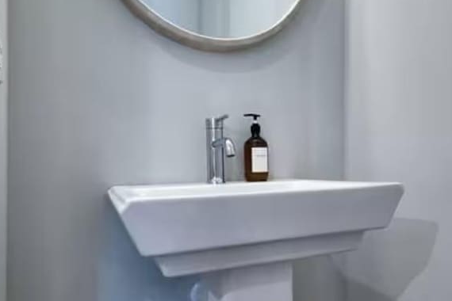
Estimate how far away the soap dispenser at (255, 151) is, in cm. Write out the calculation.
Edge pixels: (256, 113), (255, 181)
Physical size ≈ 20.2 cm
Size in the image = √((256 - 255)² + (181 - 113)²) = 68 px
Focal length ≈ 380 px
Depth = focal length · physical size / size in the image = 380 · 20.2 / 68 = 112.9 cm
